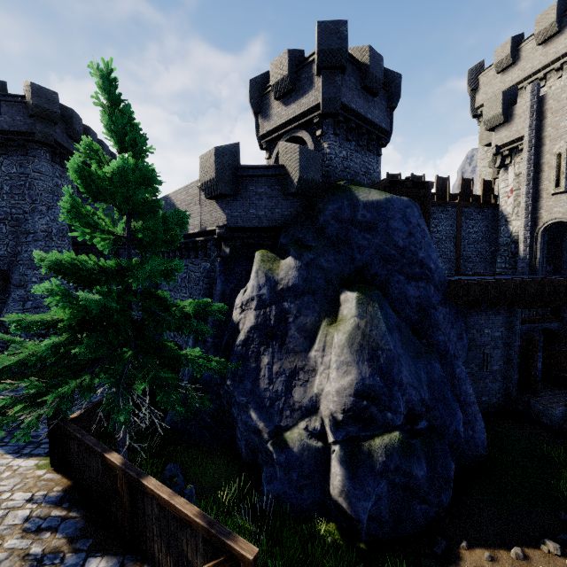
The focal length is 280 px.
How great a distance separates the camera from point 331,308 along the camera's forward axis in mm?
9727

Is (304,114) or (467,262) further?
(467,262)

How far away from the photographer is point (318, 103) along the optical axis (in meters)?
13.3

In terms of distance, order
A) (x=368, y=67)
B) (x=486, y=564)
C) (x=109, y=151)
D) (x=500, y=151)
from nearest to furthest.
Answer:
(x=486, y=564)
(x=368, y=67)
(x=500, y=151)
(x=109, y=151)

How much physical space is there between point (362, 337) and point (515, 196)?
17.3m

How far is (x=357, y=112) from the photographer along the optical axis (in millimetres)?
14102

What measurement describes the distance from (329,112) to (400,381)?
11971 millimetres

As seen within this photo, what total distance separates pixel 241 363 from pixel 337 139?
37.9ft

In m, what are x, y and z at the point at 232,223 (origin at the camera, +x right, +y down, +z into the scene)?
(-2.20, -2.58, 12.25)

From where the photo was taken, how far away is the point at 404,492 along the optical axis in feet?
23.9

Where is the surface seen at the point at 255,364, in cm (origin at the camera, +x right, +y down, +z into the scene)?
(-93, 271, 946)

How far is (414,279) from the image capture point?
10969mm

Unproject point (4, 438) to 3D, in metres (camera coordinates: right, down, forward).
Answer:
(-7.92, 4.42, 8.05)

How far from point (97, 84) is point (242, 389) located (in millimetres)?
9416

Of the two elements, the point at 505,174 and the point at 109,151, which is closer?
the point at 505,174

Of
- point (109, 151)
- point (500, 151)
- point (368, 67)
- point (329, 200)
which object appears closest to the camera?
point (329, 200)

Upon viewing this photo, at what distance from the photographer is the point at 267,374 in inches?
362

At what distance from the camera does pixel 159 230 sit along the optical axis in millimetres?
7348

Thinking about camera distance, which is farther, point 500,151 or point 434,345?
point 500,151

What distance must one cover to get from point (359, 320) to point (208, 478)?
22.5 feet

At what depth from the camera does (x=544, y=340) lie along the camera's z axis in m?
13.7

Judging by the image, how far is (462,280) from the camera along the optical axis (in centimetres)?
1170

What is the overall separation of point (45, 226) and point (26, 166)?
3.84 metres
